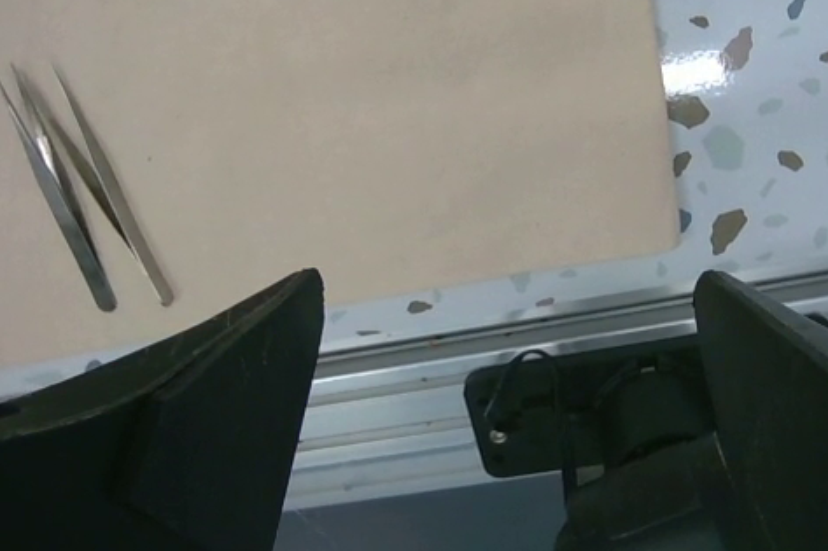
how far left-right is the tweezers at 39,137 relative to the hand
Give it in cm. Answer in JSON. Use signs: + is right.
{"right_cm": -23}
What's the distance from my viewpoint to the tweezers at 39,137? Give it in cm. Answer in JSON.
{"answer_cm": 33}
